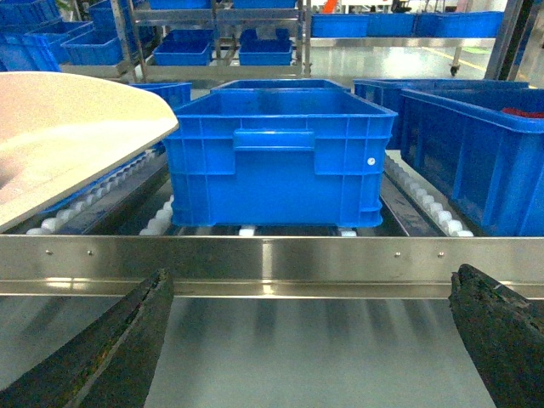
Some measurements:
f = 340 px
Input: Quick one: lateral offset from the jaws to the crate at (x=280, y=162)? Roughly is fine.
Output: left by 1 cm
Input: Estimate how much forward motion is left before the fingertips draw even with the crate at (x=280, y=162). Roughly is fine.
Output: approximately 36 cm
